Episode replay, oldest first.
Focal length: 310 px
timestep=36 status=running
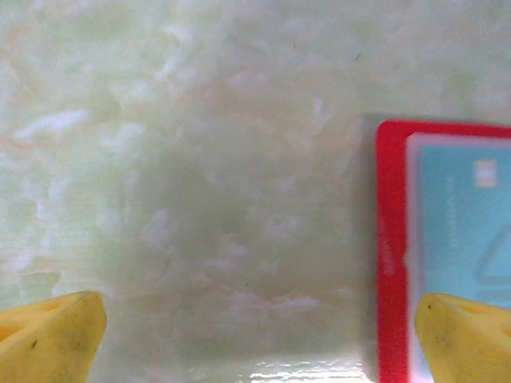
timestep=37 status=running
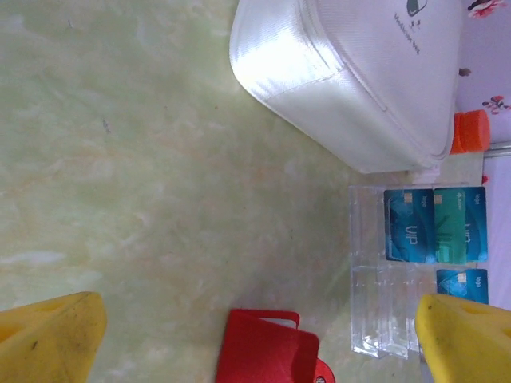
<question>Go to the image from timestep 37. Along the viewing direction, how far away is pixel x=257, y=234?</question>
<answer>281mm</answer>
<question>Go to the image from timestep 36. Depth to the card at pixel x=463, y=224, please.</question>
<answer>120mm</answer>
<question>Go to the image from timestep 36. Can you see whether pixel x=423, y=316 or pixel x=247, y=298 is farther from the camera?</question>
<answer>pixel x=247, y=298</answer>
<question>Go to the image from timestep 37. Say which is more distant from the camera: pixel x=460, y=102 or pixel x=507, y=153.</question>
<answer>pixel x=507, y=153</answer>
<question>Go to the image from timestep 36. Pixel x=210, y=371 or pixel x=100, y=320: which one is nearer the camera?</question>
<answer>pixel x=100, y=320</answer>
